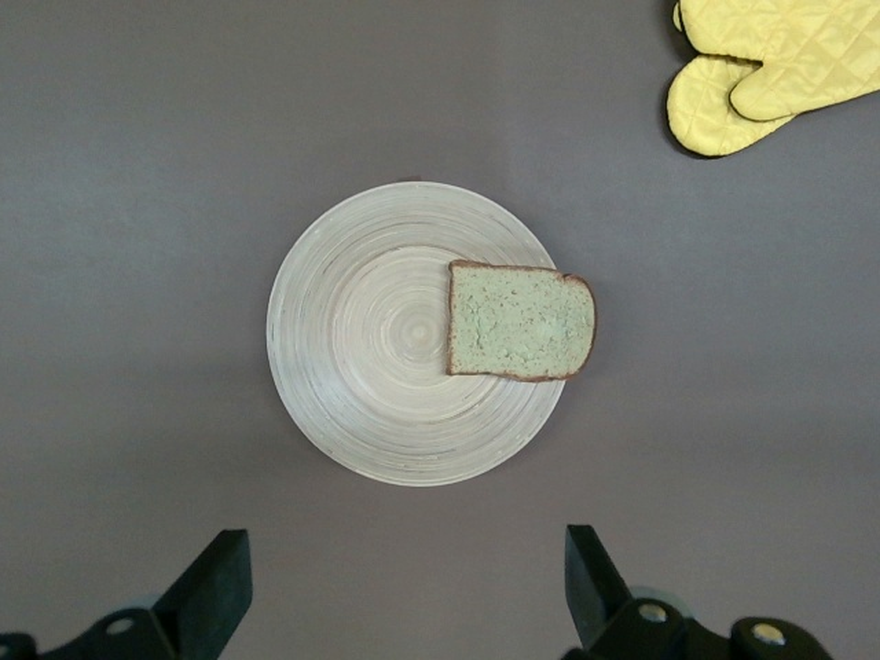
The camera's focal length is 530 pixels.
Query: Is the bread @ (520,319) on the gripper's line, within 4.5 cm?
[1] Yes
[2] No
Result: [2] No
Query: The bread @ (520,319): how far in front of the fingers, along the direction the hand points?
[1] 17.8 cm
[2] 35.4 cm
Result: [2] 35.4 cm
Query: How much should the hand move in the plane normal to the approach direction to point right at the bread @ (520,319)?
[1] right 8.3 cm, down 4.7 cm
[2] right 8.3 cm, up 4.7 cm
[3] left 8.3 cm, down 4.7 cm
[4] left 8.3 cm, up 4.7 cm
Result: [2] right 8.3 cm, up 4.7 cm
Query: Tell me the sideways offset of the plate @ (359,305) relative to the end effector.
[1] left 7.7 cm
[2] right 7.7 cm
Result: [1] left 7.7 cm
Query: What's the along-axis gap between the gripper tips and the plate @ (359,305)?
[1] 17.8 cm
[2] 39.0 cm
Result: [2] 39.0 cm
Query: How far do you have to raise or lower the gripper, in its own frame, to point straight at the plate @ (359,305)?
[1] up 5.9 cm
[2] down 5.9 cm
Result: [1] up 5.9 cm
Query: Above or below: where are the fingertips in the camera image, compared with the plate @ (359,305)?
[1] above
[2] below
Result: [2] below
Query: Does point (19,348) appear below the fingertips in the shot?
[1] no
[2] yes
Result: [1] no
